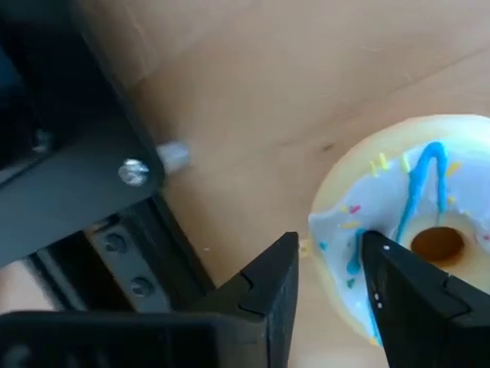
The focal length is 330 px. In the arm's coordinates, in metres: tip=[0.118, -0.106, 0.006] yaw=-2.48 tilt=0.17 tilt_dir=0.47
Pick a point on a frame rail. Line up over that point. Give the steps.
Frame rail: pixel (53, 194)
Going straight down, the gripper lands at: (321, 245)
Gap right in the picture ≈ -0.101 m
Gap up in the picture ≈ 0.012 m
Picture right, in the arm's axes = (cos(yaw), sin(yaw)) = (cos(-2.48), sin(-2.48)) = (-0.789, -0.614)
Picture up, in the arm's axes = (-sin(yaw), cos(yaw)) = (0.614, -0.789)
Move = gap right × picture right + gap up × picture up = -0.101 × (-0.789, -0.614) + 0.012 × (0.614, -0.789) = (0.087, 0.053) m
Target = tip + move = (0.118, -0.106) + (0.087, 0.053) = (0.205, -0.053) m
Length of the move = √(0.087² + 0.053²) = 0.102 m
Lined up to begin with (within 0.02 m)? 0.102 ≥ 0.02, so no
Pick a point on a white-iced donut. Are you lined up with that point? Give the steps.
White-iced donut: pixel (461, 240)
Going straight down, the gripper lands at: (321, 245)
Gap right in the picture ≈ 0.046 m
Gap up in the picture ≈ -0.001 m
Picture right, in the arm's axes = (cos(yaw), sin(yaw)) = (cos(-2.48), sin(-2.48)) = (-0.789, -0.614)
Picture up, in the arm's axes = (-sin(yaw), cos(yaw)) = (0.614, -0.789)
Move = gap right × picture right + gap up × picture up = 0.046 × (-0.789, -0.614) + (-0.001) × (0.614, -0.789) = (-0.037, -0.027) m
Target = tip + move = (0.118, -0.106) + (-0.037, -0.027) = (0.081, -0.133) m
Length of the move = √((-0.037)² + (-0.027)²) = 0.046 m
Lined up (within 0.02 m)? 0.046 ≥ 0.02, so no
